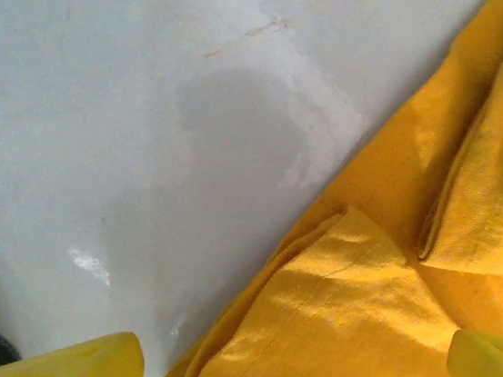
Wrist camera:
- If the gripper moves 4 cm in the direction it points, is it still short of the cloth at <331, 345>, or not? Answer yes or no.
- No
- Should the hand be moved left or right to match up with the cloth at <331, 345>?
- Right
